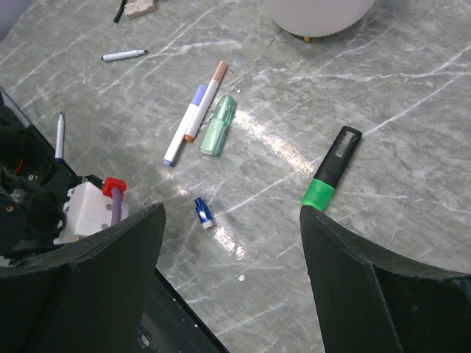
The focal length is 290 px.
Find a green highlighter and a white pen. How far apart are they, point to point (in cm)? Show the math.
Green highlighter: pixel (211, 145), depth ≈ 37.9 cm
White pen: pixel (133, 53), depth ≈ 46.5 cm
Offset across the image ≈ 20.8 cm
Depth offset = 46.5 - 37.9 = 8.6 cm
Distance = √(offset across the image² + depth offset²) = √(20.8² + 8.6²) = 22.5 cm
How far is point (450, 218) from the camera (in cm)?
29.7
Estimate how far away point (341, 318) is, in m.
0.09
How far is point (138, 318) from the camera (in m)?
0.11
